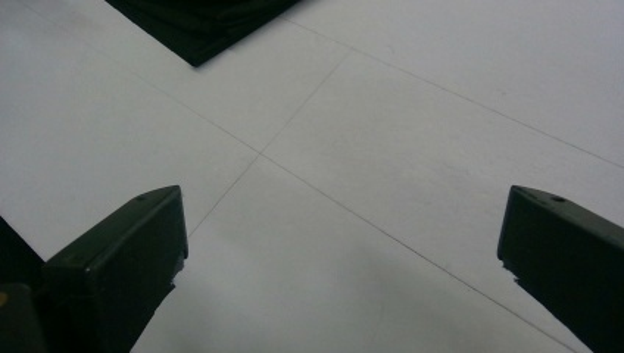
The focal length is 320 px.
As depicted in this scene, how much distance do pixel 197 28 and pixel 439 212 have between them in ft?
0.62

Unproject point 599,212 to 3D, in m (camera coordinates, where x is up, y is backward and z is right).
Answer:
(-0.017, -0.150, 0.137)

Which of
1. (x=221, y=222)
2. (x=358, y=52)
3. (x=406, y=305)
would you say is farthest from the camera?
(x=358, y=52)

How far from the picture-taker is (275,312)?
140mm

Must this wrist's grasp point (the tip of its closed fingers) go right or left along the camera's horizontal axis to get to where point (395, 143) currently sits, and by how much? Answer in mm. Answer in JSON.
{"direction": "right", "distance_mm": 37}

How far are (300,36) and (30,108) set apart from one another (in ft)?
0.60

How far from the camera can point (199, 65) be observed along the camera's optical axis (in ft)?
0.68

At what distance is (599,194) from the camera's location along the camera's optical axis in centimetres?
15.4

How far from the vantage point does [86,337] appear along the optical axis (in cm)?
5.6

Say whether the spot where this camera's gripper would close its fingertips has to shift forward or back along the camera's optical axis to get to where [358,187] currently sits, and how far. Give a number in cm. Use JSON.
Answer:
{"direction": "forward", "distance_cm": 5.0}

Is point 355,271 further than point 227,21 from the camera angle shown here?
No

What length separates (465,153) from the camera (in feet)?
0.55

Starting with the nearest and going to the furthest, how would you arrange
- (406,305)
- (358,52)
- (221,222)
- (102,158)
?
(406,305), (221,222), (102,158), (358,52)

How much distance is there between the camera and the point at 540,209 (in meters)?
0.08

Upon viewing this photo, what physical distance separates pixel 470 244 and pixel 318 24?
0.17m

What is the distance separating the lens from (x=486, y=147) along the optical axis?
0.552ft

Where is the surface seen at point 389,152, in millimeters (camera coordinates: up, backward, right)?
(13, -171, 42)

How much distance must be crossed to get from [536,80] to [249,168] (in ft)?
0.57

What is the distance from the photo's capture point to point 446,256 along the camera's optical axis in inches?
5.73

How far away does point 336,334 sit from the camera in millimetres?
134

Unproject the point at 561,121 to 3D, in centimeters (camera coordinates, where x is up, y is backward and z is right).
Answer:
(3.1, -17.2, 13.7)

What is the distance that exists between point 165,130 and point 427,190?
0.15 m

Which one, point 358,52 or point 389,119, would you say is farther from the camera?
point 358,52

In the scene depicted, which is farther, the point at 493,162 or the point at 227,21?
the point at 227,21

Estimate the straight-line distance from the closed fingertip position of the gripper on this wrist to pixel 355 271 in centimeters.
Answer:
4.9

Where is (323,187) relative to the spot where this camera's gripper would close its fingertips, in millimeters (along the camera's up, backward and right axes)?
(3, -51, -3)

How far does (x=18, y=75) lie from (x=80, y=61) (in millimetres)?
43
